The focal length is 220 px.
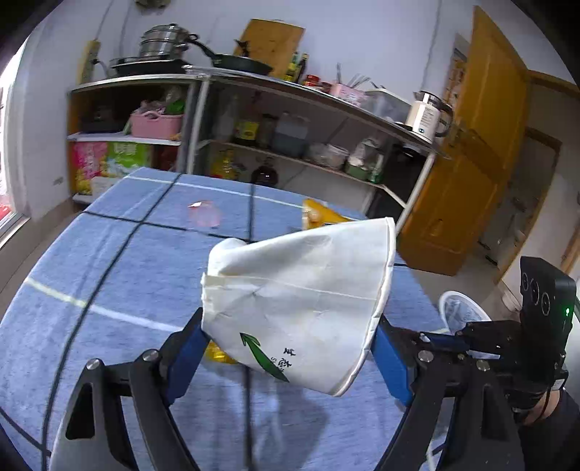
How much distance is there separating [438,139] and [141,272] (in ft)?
4.350

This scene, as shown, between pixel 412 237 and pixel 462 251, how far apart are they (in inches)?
23.49

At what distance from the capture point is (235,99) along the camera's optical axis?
872mm

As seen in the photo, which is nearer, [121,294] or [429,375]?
[429,375]

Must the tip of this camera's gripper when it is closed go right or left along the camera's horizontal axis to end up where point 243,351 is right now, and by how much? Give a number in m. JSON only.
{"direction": "left", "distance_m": 0.022}

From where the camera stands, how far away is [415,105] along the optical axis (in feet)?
2.371

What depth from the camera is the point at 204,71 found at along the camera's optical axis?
0.571 m

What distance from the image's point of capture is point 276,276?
4.07 inches

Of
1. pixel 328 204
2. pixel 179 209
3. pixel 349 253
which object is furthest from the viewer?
pixel 328 204

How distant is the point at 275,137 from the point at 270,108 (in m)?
0.177

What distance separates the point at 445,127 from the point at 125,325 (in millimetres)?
1226

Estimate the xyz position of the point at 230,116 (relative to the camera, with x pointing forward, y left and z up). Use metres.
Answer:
(0.913, 0.273, 0.635)

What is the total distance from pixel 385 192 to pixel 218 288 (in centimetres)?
131.9

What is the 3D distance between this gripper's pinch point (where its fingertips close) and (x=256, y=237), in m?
0.208

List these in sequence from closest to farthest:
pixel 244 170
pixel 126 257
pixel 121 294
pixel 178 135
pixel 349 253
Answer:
1. pixel 349 253
2. pixel 121 294
3. pixel 126 257
4. pixel 178 135
5. pixel 244 170

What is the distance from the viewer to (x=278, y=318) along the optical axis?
0.337ft

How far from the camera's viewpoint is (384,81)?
952 mm

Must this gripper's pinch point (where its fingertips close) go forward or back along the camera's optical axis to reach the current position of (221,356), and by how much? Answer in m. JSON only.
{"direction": "forward", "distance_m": 0.029}

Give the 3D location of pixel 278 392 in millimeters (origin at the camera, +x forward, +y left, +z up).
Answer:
(154, 7, -117)

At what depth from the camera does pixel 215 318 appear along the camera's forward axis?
10.2 cm

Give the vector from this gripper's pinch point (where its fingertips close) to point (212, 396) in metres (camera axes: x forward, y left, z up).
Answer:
(0.005, 0.056, -0.077)

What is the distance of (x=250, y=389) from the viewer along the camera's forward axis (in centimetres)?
15.0

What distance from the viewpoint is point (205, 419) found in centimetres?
11.7

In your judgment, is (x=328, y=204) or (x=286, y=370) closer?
(x=286, y=370)

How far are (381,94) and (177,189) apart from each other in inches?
40.69

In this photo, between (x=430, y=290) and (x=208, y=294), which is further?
(x=430, y=290)

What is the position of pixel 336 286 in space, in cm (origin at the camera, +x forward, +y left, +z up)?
(9.9, -2.3, -1.7)
